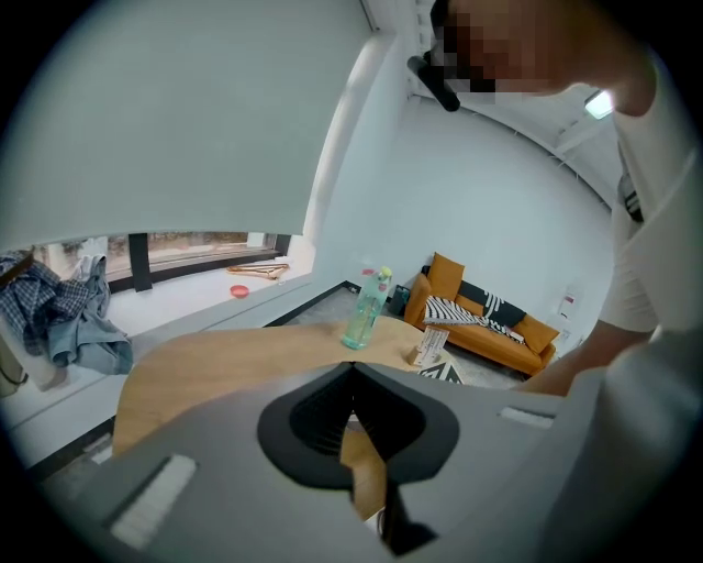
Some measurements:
Depth-wise, of point <448, 375> and point <382, 320>, the nearer is point <448, 375>.
The z-distance from the camera to point <345, 190> is 1.133 meters.
From the viewpoint of this photo, point <274, 272> is 0.962 meters away.
Depth-wise, of point <405, 321> and point <259, 181>, the nearer is point <259, 181>.
Point <272, 148> has a depth from the camera of 0.637 meters.
